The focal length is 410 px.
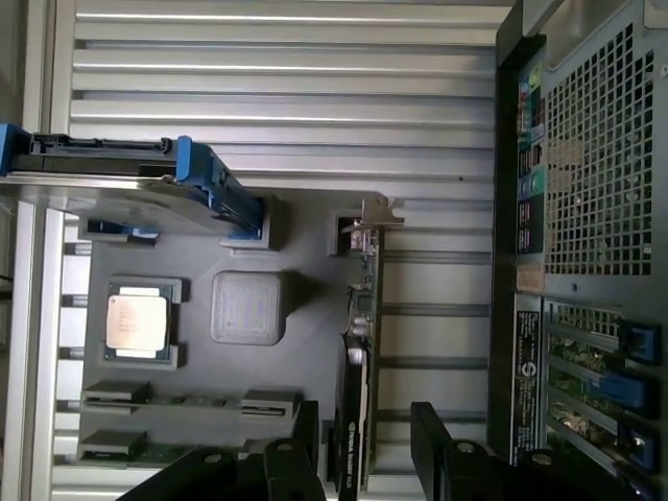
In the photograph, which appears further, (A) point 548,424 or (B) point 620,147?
(A) point 548,424

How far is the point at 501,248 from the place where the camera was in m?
0.29

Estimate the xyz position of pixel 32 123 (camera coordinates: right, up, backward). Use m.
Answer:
(-0.233, 0.102, -0.315)

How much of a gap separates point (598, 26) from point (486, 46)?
0.404 feet

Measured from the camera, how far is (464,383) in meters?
0.31

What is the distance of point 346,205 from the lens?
1.007ft

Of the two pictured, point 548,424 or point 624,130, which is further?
point 548,424

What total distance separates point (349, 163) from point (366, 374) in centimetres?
16.2

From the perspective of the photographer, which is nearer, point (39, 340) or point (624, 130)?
point (624, 130)

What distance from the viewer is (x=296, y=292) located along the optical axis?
304 mm

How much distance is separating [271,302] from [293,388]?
6.25 inches

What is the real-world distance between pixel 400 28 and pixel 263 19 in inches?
4.21

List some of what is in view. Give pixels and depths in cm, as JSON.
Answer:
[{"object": "grey tray", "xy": [209, 251], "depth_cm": 30.6}, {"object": "square chip", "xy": [138, 321], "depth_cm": 28.9}, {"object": "computer", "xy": [586, 157], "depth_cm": 21.1}, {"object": "silver bracket", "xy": [372, 217], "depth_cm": 18.4}, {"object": "hard drive", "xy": [115, 172], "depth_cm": 15.6}, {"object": "gpu", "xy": [361, 312], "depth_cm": 23.4}]

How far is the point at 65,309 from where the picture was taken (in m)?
0.31

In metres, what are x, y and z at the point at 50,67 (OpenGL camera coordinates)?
(-0.226, 0.150, -0.324)

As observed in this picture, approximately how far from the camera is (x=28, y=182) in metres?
0.16

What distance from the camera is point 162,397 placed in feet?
0.96

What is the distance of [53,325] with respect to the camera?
0.31 m
